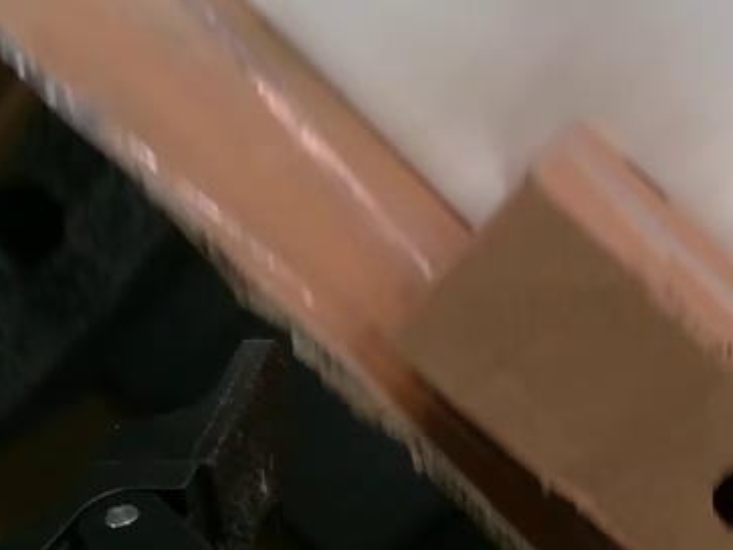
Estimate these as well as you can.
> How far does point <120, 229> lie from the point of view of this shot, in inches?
16.3 in
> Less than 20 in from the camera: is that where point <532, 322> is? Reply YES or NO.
YES
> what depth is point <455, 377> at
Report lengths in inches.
7.5 in
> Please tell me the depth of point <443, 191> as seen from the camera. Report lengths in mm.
393 mm
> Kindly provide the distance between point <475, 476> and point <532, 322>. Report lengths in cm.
9.0 cm
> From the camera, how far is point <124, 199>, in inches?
16.1 in
